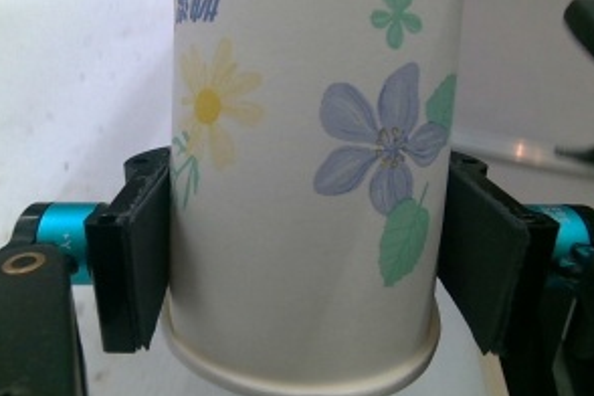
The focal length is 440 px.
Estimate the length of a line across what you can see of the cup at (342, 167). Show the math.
Physical size ~ 5.1 cm
Edge pixels: (172, 163), (447, 171)
Size in pixels = sqrt((447 - 172)**2 + (171 - 163)**2) = 275 px
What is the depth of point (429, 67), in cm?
7.3
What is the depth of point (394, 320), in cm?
8.1
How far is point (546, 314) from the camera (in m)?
0.075
